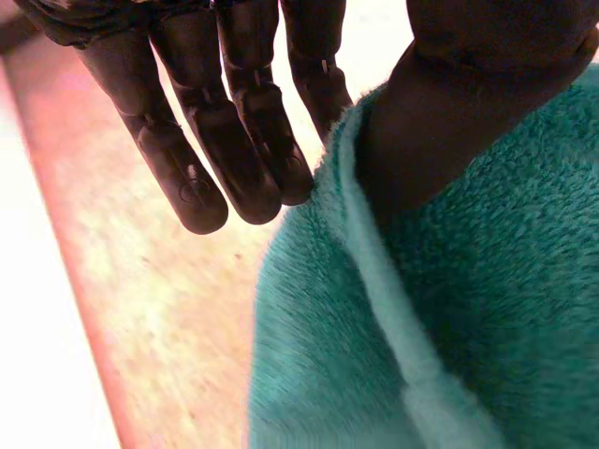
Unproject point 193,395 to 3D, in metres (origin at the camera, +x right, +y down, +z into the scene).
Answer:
(-0.162, 0.255, 0.554)

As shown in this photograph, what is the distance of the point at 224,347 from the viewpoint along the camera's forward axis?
575 millimetres

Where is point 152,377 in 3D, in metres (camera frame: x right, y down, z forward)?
(-0.235, 0.237, 0.577)

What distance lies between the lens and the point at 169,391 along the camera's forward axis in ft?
1.85

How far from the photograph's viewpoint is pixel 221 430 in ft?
1.73

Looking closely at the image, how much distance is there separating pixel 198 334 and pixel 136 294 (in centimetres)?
14.4

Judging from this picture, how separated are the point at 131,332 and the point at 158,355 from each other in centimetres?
6.8

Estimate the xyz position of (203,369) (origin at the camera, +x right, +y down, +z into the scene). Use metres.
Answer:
(-0.150, 0.220, 0.567)

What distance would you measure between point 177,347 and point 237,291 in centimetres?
13.0

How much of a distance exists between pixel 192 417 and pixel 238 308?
0.563ft

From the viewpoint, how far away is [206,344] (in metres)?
0.58

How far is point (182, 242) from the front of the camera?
66.5 centimetres

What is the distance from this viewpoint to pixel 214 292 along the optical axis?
61.6 centimetres

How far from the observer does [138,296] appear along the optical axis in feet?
2.09

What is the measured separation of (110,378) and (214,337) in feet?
0.61

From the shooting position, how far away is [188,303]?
2.022 feet

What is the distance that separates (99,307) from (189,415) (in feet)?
0.84

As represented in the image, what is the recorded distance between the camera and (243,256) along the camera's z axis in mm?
633
